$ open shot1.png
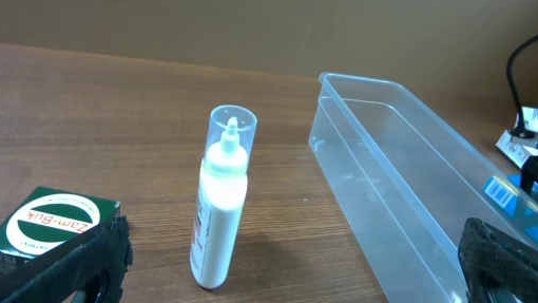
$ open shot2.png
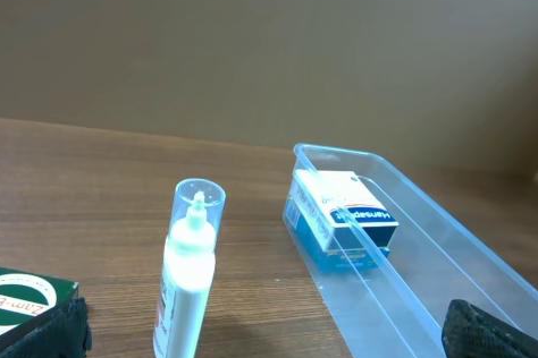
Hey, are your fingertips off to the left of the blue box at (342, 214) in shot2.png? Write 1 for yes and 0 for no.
1
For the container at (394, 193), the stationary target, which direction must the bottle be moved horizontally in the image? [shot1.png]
Right
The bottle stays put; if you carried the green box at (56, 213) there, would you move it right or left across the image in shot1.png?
Right
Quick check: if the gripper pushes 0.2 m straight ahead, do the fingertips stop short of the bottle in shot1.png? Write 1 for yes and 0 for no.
0
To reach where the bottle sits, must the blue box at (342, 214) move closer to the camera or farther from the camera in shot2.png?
Closer
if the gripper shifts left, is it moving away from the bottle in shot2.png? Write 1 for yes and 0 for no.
0
